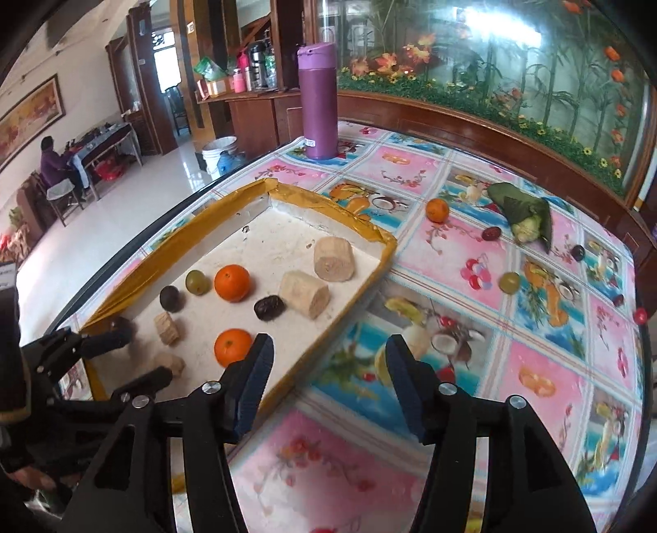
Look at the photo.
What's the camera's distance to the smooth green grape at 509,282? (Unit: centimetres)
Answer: 21.3
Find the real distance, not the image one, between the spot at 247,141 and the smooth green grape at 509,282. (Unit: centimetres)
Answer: 170.4
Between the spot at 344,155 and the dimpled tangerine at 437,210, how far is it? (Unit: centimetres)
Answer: 23.9
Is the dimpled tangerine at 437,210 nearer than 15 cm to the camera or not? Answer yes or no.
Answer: no
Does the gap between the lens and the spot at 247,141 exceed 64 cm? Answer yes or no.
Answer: yes
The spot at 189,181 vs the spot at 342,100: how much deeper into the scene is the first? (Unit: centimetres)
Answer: 98.0
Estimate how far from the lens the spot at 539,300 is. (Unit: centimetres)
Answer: 21.4
